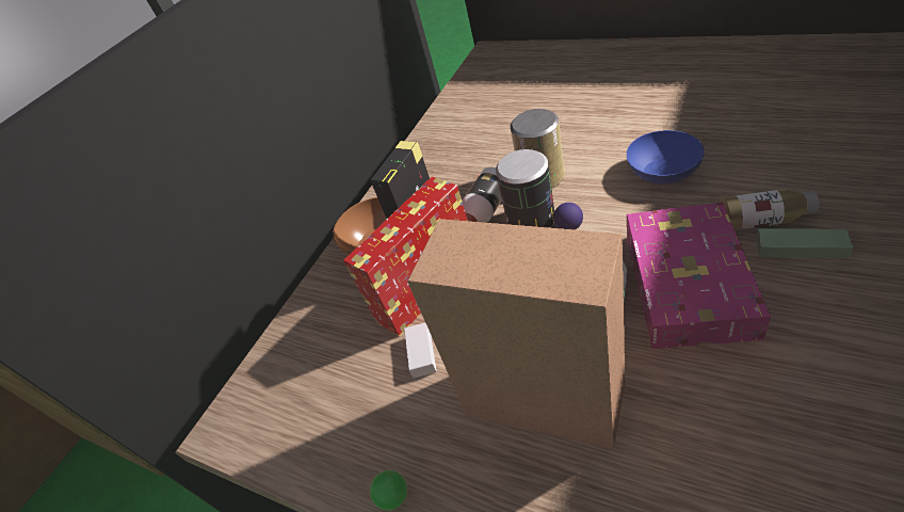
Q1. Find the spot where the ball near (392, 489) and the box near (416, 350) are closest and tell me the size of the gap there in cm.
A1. roughly 13 cm

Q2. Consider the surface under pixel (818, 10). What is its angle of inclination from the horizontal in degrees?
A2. roughly 90 degrees

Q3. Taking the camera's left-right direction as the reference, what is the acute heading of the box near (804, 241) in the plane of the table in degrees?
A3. roughly 14 degrees

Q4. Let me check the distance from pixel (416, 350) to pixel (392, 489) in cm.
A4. roughly 18 cm

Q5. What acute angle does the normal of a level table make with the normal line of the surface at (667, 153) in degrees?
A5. roughly 40 degrees

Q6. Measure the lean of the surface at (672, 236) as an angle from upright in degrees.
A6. roughly 90 degrees

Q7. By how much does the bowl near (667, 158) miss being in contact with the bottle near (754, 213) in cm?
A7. roughly 7 cm

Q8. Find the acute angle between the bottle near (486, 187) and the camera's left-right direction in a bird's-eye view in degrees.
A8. roughly 62 degrees

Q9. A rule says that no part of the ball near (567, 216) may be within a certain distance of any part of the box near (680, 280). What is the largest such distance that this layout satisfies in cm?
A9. roughly 6 cm

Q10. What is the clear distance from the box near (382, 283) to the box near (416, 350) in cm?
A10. roughly 1 cm

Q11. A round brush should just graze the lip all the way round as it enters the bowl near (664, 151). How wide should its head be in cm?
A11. roughly 11 cm

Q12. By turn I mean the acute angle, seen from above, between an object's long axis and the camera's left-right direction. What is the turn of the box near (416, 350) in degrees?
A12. roughly 81 degrees

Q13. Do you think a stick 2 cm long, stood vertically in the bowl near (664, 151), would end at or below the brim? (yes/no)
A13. yes

